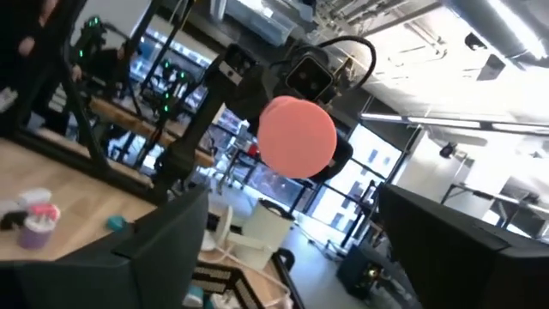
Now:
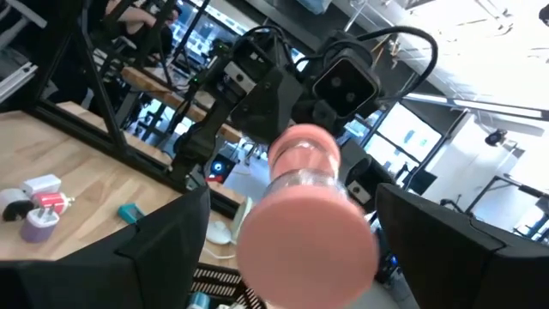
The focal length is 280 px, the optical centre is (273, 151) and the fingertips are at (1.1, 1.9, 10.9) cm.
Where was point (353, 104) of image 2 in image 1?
[317, 91]
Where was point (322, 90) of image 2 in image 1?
[292, 82]
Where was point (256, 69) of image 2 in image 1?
[241, 67]
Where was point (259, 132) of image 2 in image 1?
[249, 109]
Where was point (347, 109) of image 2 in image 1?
[313, 95]
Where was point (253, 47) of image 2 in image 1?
[239, 50]
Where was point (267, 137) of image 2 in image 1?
[256, 110]
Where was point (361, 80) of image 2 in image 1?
[321, 73]
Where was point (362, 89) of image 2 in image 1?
[322, 81]
